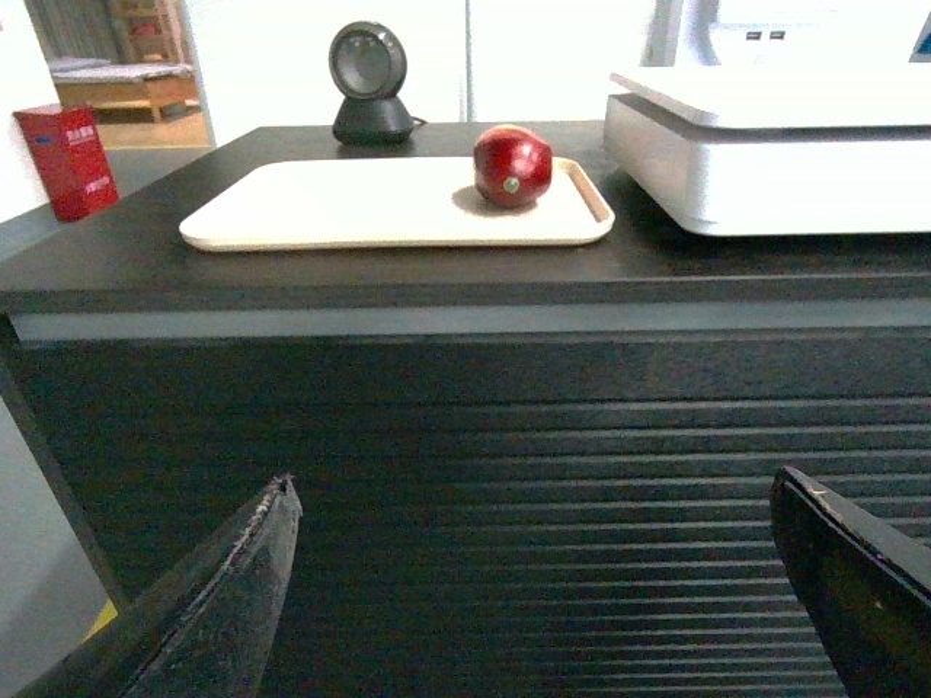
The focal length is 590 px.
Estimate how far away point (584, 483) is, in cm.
40.9
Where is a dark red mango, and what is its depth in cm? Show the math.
Pixel: (511, 167)
Opposite edges: (513, 127), (513, 208)
Size in the image = 208 - 127 = 81 px
True size ~ 6.4 cm
Depth = focal length * true size / size in the image = 590 * 6.4 / 81 = 46.6 cm
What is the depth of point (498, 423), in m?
0.384
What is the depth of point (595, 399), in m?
0.376
